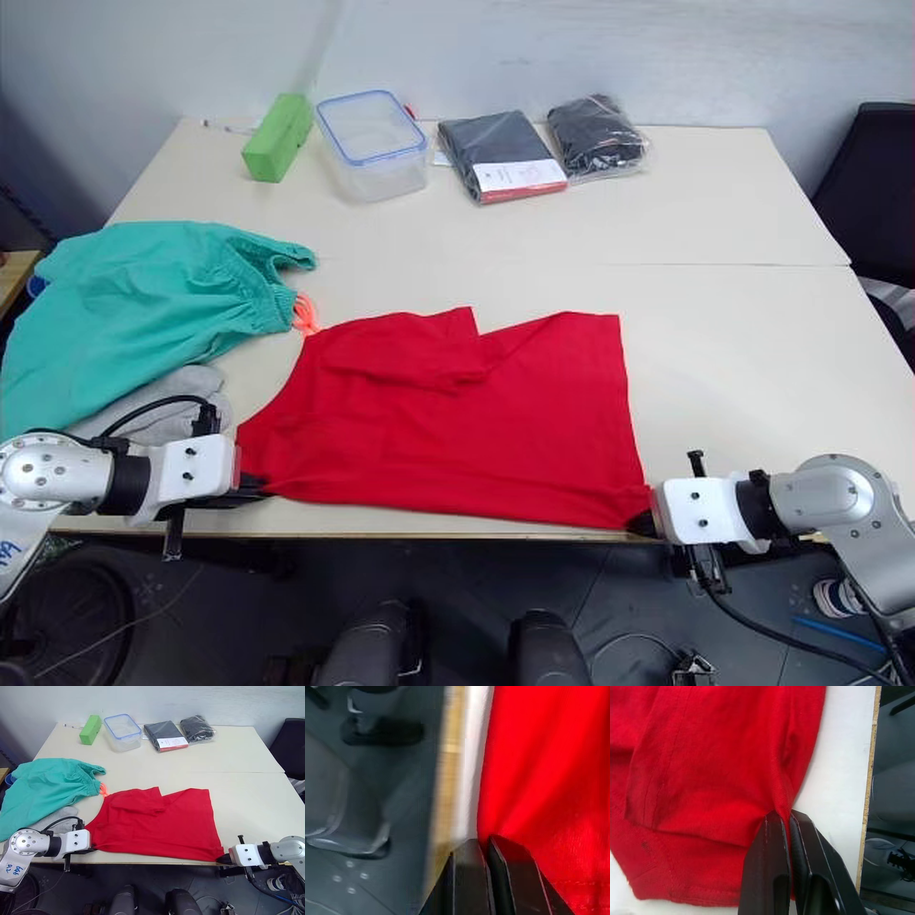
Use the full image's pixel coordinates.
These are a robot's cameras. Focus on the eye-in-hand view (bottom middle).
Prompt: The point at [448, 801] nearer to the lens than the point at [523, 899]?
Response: no

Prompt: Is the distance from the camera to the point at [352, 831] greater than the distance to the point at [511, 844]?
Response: yes

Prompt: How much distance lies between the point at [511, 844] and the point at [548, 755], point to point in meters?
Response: 0.032 m

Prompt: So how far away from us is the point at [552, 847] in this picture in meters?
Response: 0.097 m

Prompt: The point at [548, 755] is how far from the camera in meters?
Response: 0.102 m

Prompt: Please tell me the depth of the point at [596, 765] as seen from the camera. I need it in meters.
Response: 0.103 m

